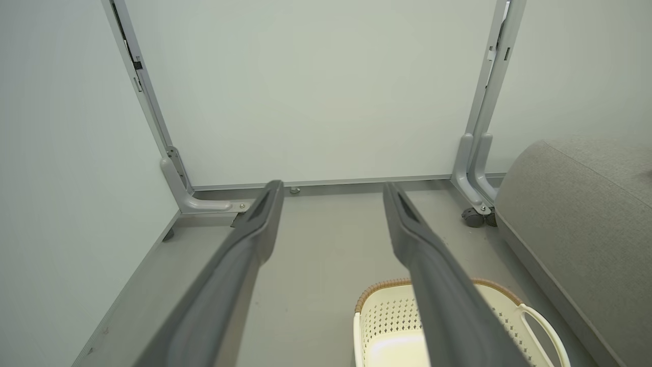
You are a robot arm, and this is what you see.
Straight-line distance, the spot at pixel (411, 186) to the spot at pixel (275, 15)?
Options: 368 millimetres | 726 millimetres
726 millimetres

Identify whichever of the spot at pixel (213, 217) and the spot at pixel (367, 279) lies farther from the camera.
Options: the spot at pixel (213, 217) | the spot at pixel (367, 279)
the spot at pixel (213, 217)

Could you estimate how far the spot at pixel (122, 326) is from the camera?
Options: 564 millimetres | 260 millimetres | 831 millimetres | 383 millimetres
564 millimetres

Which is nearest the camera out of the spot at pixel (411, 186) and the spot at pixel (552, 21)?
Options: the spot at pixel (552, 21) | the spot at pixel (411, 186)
the spot at pixel (552, 21)

